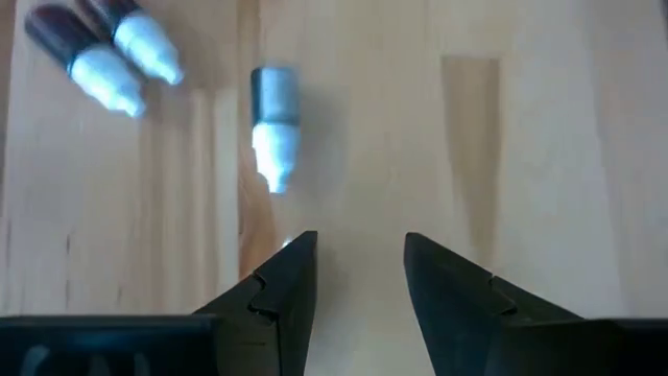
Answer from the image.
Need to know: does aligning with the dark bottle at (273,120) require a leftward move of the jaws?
Yes
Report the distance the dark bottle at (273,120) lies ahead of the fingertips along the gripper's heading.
3.4cm
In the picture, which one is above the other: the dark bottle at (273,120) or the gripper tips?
The dark bottle at (273,120)
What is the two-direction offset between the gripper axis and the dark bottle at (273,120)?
Left 3.4cm, up 3.6cm
